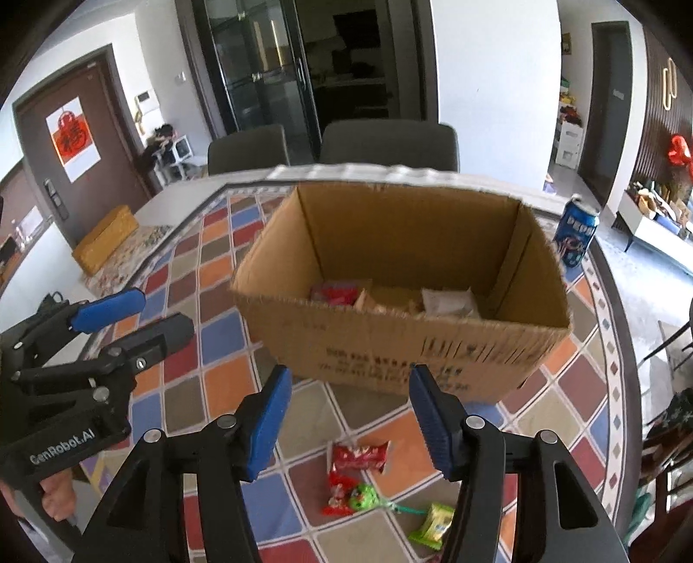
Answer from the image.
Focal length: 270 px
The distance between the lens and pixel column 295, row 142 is sixty-one inches.
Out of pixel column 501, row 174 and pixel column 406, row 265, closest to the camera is pixel column 406, row 265.
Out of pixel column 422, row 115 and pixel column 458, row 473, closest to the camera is pixel column 458, row 473.
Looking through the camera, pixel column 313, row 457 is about nine inches away.
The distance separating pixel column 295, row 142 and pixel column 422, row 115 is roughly thirty-four inches.
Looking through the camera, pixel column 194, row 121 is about fifty-six inches away.
